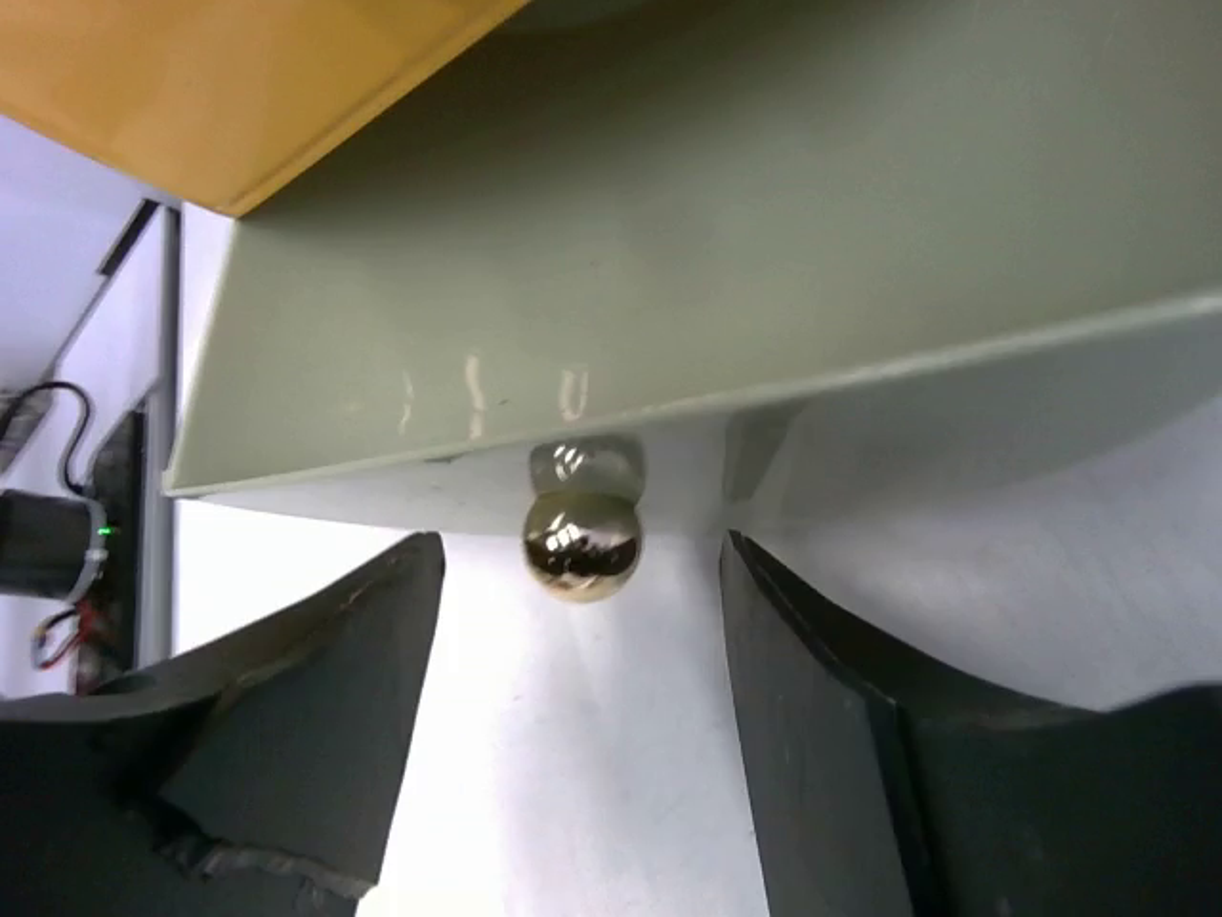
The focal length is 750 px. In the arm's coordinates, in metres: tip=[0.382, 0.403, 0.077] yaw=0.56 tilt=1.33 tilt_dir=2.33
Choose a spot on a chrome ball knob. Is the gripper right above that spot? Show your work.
Chrome ball knob: pixel (579, 535)
Where the gripper would land: (580, 553)
Gap right in the image: about 0.011 m
Gap up in the image: about -0.002 m
Image right, in the arm's axes = (cos(yaw), sin(yaw)) = (cos(0.56), sin(0.56)) = (0.847, 0.531)
Image up, in the arm's axes = (-sin(yaw), cos(yaw)) = (-0.531, 0.847)
Move = gap right * image right + gap up * image up = 0.011 * (0.847, 0.531) + (-0.002) * (-0.531, 0.847) = (0.010, 0.004) m
Goal = tip + move = (0.382, 0.403) + (0.010, 0.004) = (0.392, 0.407) m
Length of the move = sqrt(0.010^2 + 0.004^2) = 0.011 m
Lined up (within 0.02 m)? 0.011 < 0.02, so yes
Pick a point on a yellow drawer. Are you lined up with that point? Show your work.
Yellow drawer: pixel (214, 100)
Where the gripper would land: (580, 553)
Gap right in the image: about -0.045 m
Gap up in the image: about 0.091 m
Image right, in the arm's axes = (cos(yaw), sin(yaw)) = (cos(0.56), sin(0.56)) = (0.847, 0.531)
Image up, in the arm's axes = (-sin(yaw), cos(yaw)) = (-0.531, 0.847)
Move = gap right * image right + gap up * image up = -0.045 * (0.847, 0.531) + 0.091 * (-0.531, 0.847) = (-0.086, 0.053) m
Goal = tip + move = (0.382, 0.403) + (-0.086, 0.053) = (0.296, 0.456) m
Length of the move = sqrt((-0.086)^2 + 0.053^2) = 0.101 m
Lined up (within 0.02 m)? 0.101 >= 0.02, so no
